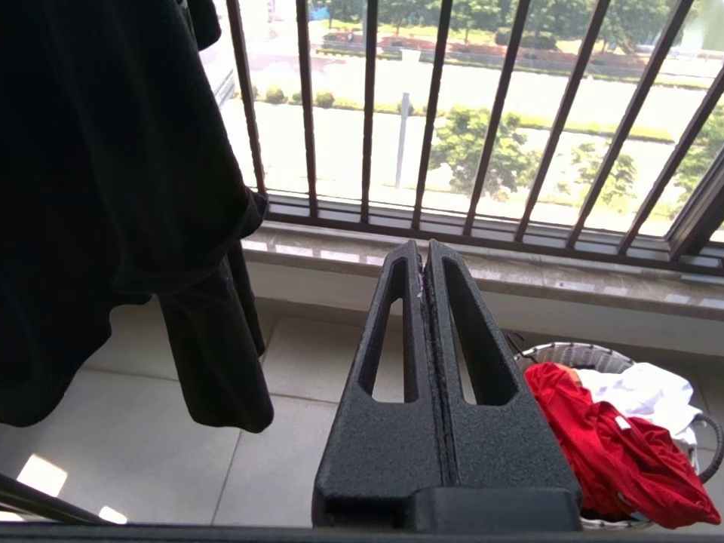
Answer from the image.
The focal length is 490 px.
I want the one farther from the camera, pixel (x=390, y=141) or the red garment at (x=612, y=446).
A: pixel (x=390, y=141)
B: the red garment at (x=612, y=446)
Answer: A: pixel (x=390, y=141)
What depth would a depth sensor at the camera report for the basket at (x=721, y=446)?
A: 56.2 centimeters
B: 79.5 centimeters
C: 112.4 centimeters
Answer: B: 79.5 centimeters
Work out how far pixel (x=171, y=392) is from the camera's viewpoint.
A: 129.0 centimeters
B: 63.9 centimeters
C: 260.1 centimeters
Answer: A: 129.0 centimeters
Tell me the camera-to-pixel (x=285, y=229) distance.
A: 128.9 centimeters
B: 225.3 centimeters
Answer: A: 128.9 centimeters
